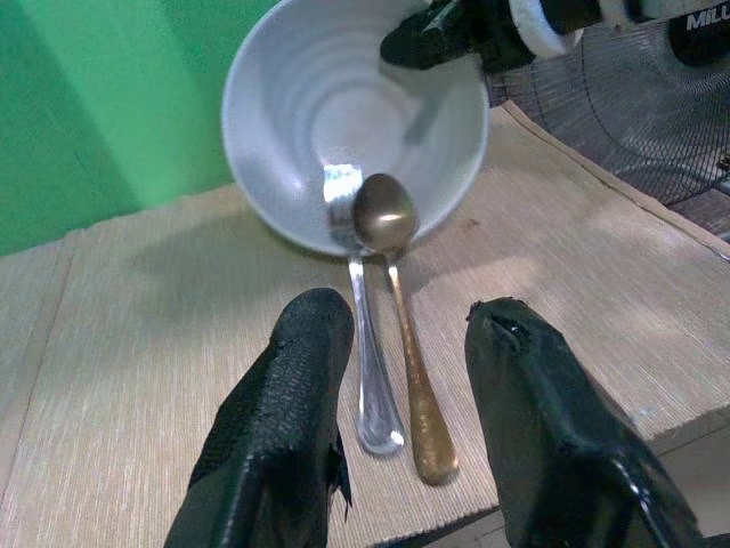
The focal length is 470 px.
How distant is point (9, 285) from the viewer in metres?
0.35

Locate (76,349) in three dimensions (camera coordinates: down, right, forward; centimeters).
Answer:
(4.6, -18.1, 28.6)

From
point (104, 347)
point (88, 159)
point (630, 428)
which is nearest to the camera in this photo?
point (630, 428)

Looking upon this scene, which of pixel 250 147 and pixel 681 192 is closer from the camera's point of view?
pixel 250 147

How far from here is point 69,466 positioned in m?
0.23

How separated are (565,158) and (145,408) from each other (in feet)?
1.08

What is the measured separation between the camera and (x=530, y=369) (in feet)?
0.23

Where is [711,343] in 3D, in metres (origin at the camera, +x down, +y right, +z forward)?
(0.032, 0.160, 0.215)

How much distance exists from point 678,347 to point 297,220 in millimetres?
220

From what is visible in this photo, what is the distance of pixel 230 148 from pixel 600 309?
0.759 feet

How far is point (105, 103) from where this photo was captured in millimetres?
335

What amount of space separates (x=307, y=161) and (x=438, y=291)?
0.14 m

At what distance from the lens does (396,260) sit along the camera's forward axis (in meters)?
0.29

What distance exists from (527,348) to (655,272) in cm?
22.2

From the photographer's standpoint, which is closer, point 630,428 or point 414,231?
point 630,428

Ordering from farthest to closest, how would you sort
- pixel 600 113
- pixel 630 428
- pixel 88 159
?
pixel 600 113, pixel 88 159, pixel 630 428

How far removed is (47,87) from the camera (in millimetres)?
317

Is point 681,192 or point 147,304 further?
point 681,192

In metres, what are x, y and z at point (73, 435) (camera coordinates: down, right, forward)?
(0.083, -0.153, 0.239)

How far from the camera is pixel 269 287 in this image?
0.30 meters

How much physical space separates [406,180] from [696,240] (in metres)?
0.18

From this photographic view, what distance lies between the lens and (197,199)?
39.0 cm

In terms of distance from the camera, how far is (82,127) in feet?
1.11
